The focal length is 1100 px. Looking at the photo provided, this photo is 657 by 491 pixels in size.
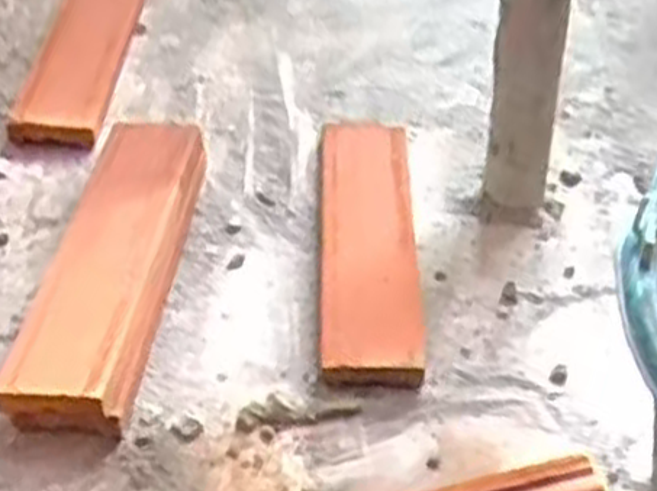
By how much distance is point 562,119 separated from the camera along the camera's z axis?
30.12 inches

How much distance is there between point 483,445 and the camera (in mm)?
591

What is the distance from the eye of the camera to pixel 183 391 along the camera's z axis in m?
0.621

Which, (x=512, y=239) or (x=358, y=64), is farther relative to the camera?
(x=358, y=64)

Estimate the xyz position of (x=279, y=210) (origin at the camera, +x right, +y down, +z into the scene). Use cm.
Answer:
(-3.2, -2.3, 72.1)

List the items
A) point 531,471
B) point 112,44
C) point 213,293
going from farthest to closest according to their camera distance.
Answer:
point 112,44, point 213,293, point 531,471

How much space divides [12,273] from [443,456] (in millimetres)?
287

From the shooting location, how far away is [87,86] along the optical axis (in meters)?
0.773

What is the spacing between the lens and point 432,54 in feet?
2.842

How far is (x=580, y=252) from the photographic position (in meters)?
0.692

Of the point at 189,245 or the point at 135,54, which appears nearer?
the point at 189,245

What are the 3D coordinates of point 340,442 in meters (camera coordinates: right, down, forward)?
(0.006, 0.106, 0.595)

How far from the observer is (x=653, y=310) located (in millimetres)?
426

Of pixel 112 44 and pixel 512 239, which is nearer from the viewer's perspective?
pixel 512 239

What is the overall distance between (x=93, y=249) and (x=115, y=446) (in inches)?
4.82

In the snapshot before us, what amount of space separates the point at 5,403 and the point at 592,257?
35.5 centimetres

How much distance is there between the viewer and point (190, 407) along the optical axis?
0.612 m

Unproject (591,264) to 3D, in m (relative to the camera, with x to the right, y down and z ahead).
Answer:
(0.163, 0.012, 0.679)

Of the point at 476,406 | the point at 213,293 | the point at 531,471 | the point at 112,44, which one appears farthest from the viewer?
the point at 112,44

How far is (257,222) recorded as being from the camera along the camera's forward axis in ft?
2.347

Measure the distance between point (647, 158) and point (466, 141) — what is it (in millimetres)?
125

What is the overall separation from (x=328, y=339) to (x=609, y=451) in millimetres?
171

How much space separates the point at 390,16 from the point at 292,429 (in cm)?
42.6
